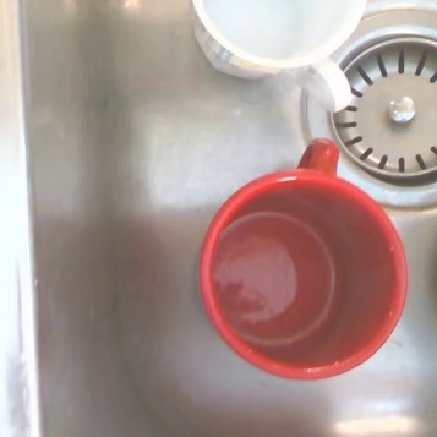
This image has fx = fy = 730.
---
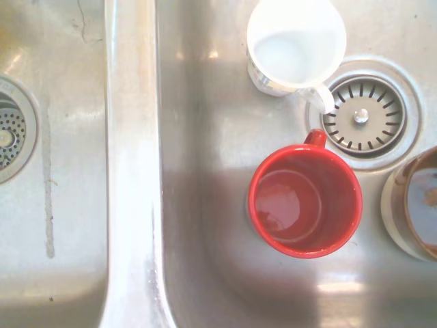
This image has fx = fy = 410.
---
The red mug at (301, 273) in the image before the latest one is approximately 0.094 m in width.
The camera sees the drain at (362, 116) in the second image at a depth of 0.434 m.
